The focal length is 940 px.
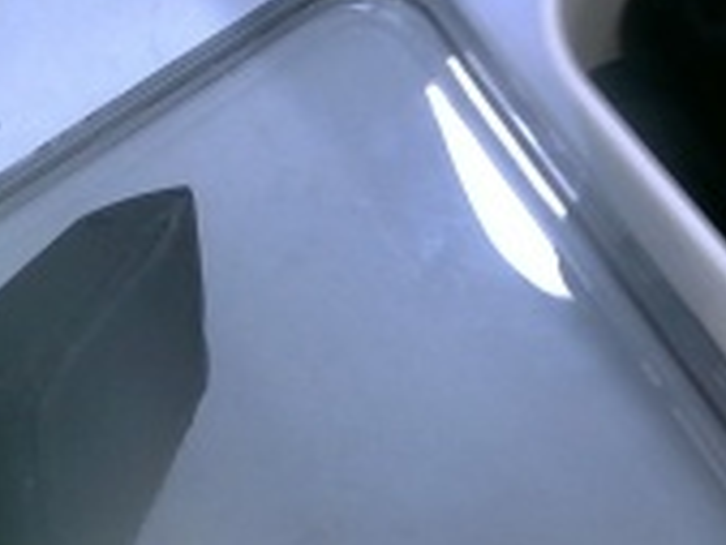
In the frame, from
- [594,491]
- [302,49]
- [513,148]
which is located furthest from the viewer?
[302,49]

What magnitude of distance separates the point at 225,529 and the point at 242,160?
87 mm

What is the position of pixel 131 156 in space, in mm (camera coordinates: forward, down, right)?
(246, -30, -59)

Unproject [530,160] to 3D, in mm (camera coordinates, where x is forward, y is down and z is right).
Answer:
(218, -27, 40)

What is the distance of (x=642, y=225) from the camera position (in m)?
0.184

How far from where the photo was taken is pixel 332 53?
0.238m

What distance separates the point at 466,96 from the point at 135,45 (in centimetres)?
9.2

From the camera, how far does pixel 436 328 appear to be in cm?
21.6

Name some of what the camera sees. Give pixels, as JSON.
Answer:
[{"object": "clear lid", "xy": [427, 375]}]

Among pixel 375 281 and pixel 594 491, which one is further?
pixel 375 281

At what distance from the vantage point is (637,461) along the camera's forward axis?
7.81 inches

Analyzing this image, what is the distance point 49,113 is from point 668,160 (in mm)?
170

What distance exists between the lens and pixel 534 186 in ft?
0.710

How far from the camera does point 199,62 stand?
0.244 meters

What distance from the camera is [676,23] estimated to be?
0.150 meters

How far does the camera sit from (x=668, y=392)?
19.9cm

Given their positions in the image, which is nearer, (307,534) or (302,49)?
(307,534)

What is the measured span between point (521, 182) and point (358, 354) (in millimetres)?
55
